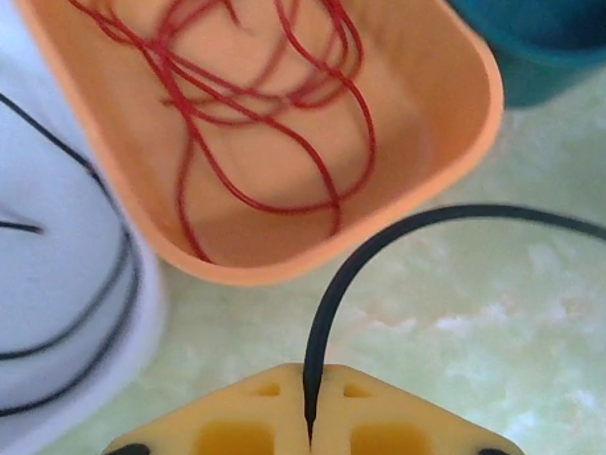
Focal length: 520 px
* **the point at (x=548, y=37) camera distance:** 289 mm
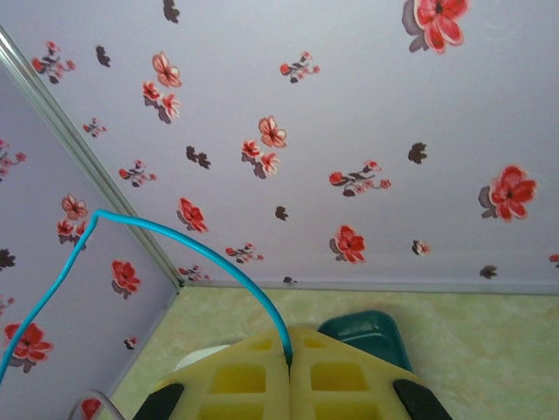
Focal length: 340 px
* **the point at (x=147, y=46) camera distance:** 649 mm
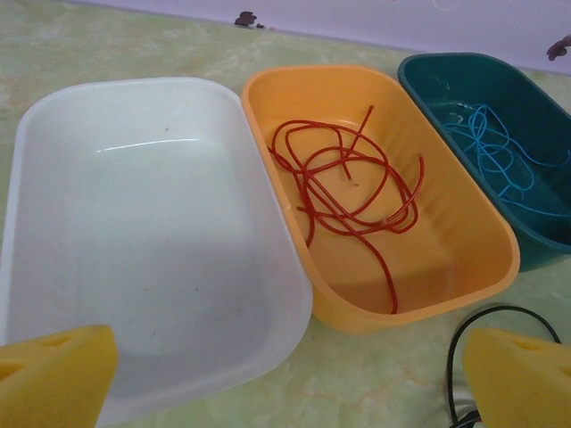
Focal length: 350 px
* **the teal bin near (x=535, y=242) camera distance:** 251 mm
